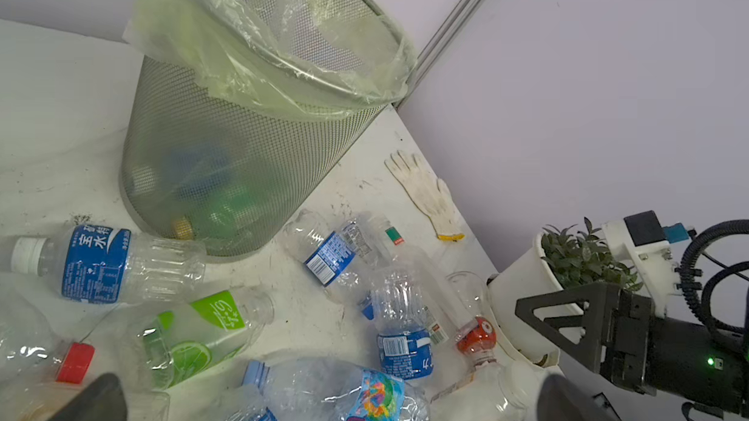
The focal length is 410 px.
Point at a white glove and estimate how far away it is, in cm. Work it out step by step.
Position in the image: (428, 193)
Endpoints: (398, 151), (462, 238)
Size in the image = sqrt((462 - 398)**2 + (238 - 151)**2) = 108 px
Actual size ~ 21.2 cm
Distance = focal length * actual size / size in the image = 410 * 21.2 / 108 = 80.5 cm
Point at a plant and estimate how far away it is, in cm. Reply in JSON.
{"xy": [578, 256], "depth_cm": 63.3}
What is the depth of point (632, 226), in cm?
38.7
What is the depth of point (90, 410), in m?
0.082
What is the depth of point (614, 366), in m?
0.341
